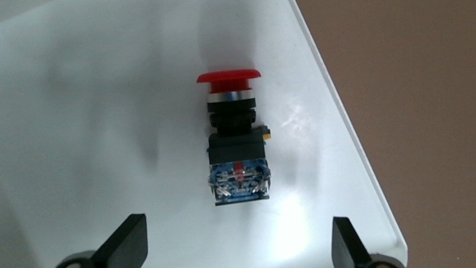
how much do we translate the arm in the plane normal to the approach direction to target the button @ (x=236, y=149)
I need it in cm. No need to be exact.
Left 1 centimetre, then up 3 centimetres
In the direction the gripper is pointing, how far off is the button @ (x=236, y=149), in cm? No need to be exact.
4 centimetres
